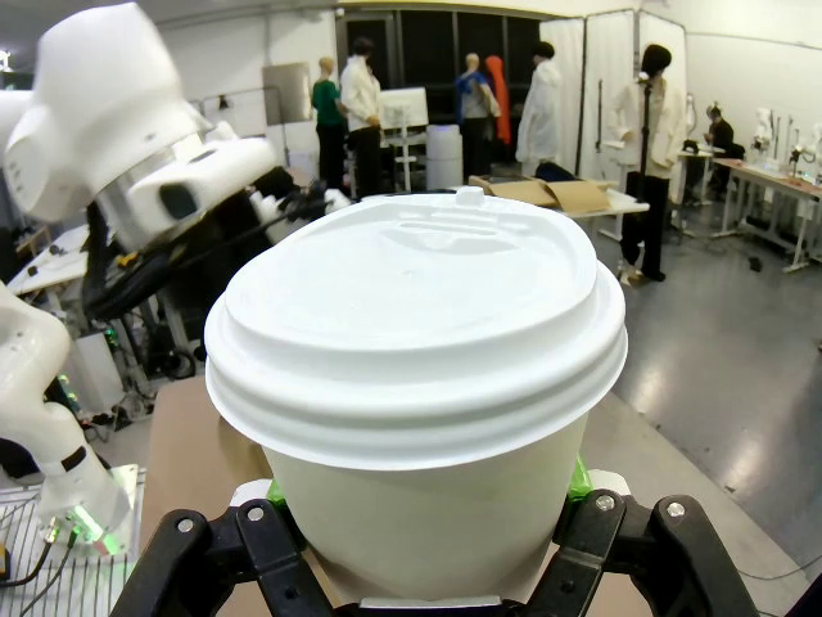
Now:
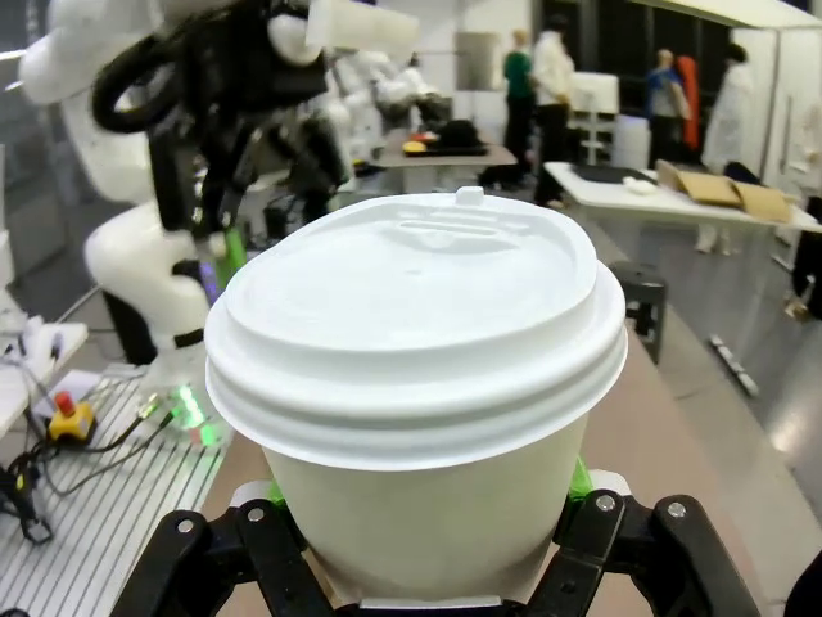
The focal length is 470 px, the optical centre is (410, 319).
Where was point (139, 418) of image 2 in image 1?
[48, 543]
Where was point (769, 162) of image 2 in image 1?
[585, 146]
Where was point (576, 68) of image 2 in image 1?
[382, 88]
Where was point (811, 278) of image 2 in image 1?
[641, 244]
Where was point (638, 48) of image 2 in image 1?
[445, 55]
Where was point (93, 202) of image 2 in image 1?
out of view
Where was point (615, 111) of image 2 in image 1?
[425, 122]
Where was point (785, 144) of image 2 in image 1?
[598, 127]
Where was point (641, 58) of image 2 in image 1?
[449, 65]
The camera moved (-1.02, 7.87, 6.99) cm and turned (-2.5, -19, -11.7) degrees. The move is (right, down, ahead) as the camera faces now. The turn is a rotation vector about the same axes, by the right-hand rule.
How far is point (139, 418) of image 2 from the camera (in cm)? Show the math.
Same point in image 1: (48, 543)
Lens distortion: too large to triangulate
Depth by eye: about 70.2 cm
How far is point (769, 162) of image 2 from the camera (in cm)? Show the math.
Same point in image 1: (585, 146)
Lens distortion: too large to triangulate
Depth by eye: about 359.8 cm
